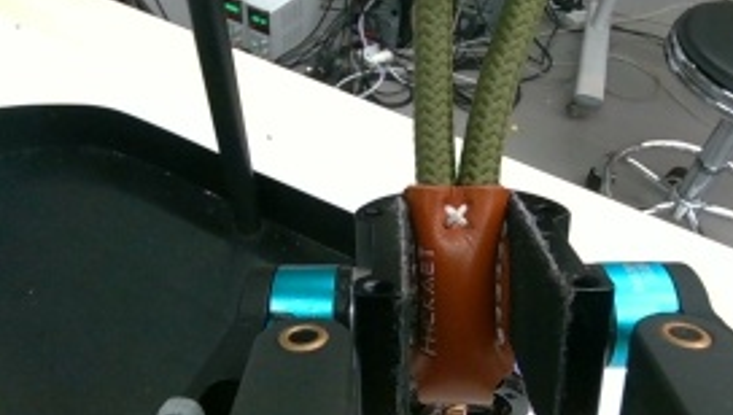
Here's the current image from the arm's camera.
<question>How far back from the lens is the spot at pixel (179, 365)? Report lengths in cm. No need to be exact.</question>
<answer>23 cm</answer>
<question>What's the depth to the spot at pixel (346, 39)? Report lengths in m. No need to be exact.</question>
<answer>1.56 m</answer>
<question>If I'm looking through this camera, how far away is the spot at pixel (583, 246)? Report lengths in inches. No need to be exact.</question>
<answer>12 in</answer>
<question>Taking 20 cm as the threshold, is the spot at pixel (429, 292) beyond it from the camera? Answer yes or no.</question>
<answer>No</answer>
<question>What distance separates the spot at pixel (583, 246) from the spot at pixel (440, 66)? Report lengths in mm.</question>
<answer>240 mm</answer>
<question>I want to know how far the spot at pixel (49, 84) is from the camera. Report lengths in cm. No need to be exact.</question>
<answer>35 cm</answer>
